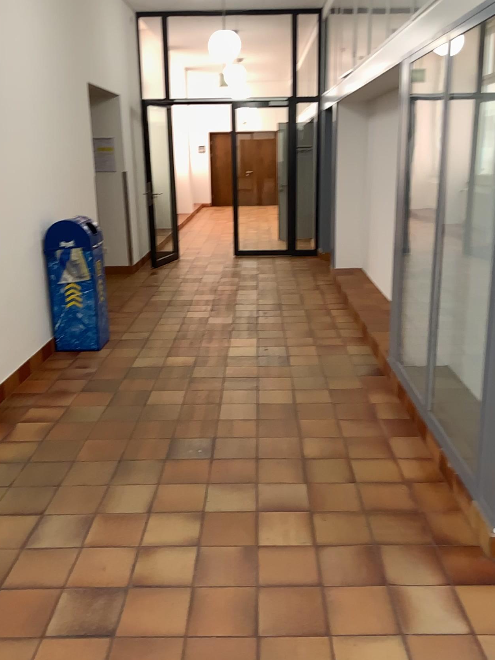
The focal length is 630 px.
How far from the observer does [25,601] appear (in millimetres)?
2353

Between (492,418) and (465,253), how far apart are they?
149 centimetres

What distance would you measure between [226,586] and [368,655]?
0.58 metres

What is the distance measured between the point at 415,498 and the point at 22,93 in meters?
3.80

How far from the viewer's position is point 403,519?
2825mm

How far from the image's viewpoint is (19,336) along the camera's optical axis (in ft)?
14.6

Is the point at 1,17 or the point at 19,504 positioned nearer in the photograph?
the point at 19,504

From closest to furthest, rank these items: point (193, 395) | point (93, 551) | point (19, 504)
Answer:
1. point (93, 551)
2. point (19, 504)
3. point (193, 395)

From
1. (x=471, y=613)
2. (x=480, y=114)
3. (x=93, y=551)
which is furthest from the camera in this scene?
(x=480, y=114)

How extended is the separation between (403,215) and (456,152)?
0.55m

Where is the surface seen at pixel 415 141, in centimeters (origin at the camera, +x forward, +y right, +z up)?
(394, 106, 120)

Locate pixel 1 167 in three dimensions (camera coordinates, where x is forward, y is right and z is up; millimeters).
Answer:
(4135, -1625, 1074)

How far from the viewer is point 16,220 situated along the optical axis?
4403mm

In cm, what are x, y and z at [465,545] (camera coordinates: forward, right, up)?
(263, 91, -89)

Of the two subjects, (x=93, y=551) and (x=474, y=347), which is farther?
(x=474, y=347)

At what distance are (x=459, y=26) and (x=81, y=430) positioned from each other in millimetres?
2972

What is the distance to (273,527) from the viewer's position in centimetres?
278

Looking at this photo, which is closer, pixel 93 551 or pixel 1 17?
pixel 93 551

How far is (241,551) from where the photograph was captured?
2615 mm

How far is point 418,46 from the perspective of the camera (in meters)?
3.79

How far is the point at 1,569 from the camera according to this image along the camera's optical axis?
2.54 m

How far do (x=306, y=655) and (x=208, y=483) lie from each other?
116cm

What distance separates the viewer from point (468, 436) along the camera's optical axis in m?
3.17
